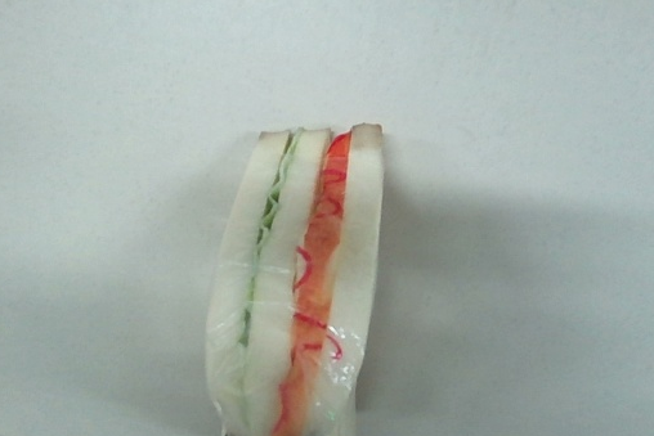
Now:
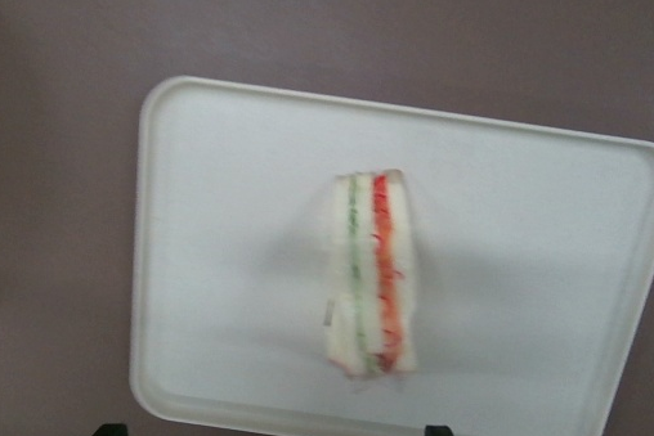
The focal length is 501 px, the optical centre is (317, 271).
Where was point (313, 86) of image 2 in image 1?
out of view
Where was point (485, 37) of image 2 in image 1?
out of view
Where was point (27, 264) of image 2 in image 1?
out of view
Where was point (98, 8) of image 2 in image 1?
out of view
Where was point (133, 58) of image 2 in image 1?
out of view
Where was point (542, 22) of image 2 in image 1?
out of view
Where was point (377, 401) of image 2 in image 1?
out of view
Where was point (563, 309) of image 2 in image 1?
out of view
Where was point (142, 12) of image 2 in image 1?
out of view
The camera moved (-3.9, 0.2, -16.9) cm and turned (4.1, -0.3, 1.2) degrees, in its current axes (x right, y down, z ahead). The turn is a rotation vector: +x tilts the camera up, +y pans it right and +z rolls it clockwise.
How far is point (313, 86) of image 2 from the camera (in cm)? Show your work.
In image 1: out of view, so can't triangulate
Depth: about 34.7 cm
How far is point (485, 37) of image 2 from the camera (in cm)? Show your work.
In image 1: out of view, so can't triangulate
Depth: about 33.4 cm
